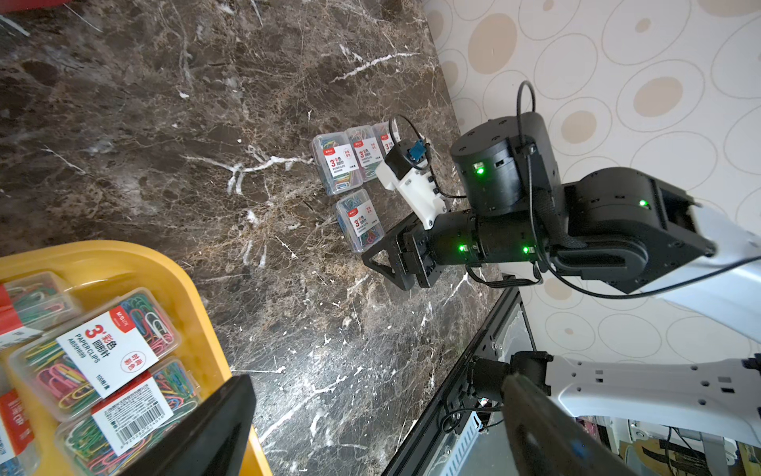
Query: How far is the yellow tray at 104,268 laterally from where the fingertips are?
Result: left 18.9 cm
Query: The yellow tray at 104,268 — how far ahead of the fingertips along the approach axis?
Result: 9.3 cm
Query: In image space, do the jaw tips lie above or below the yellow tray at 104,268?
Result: below
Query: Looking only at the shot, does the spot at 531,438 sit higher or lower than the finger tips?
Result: lower
